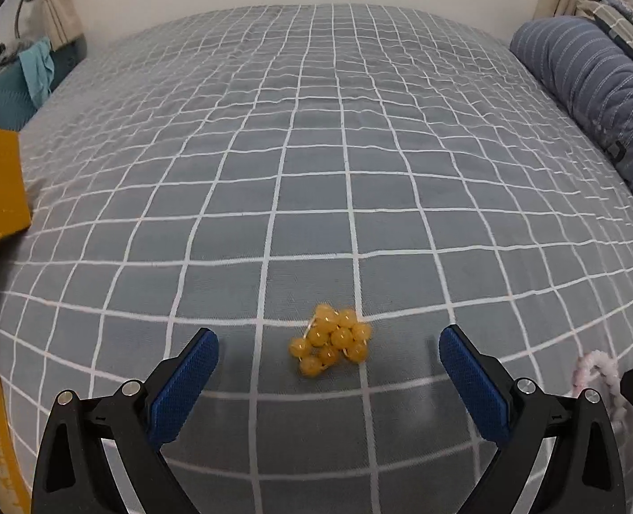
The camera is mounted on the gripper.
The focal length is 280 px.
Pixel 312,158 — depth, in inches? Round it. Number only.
8
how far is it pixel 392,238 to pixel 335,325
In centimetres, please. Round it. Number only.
7
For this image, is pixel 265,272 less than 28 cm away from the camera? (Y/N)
Y.
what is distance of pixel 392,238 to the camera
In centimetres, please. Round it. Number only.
16
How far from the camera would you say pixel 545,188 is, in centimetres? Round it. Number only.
21
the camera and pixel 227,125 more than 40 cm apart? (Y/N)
N.
